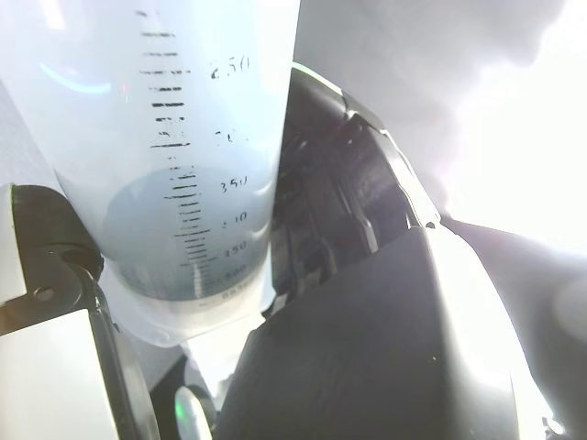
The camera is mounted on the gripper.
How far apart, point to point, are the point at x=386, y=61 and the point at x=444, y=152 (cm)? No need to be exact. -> Around 11 centimetres
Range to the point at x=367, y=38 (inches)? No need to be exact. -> Around 11 inches
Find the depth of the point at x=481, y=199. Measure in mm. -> Around 339 millimetres
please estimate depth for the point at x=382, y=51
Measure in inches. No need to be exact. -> Around 11 inches
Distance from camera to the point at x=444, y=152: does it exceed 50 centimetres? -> Nope
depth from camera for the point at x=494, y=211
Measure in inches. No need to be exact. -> Around 14 inches
